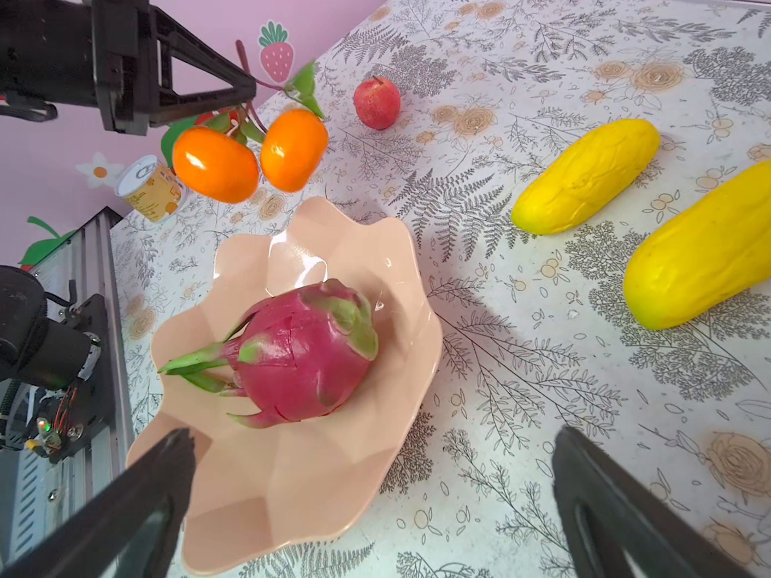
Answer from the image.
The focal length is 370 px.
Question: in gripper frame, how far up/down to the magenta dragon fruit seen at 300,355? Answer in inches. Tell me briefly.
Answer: The gripper should go 3.1 in down.

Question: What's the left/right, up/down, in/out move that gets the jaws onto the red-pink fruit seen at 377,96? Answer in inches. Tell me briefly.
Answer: Looks like 0.4 in right, 1.3 in up and 15.6 in forward.

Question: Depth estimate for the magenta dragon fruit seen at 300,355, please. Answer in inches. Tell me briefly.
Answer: 9.2 in or so.

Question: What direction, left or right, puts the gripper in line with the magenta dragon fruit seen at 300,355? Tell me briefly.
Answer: Hmm, left.

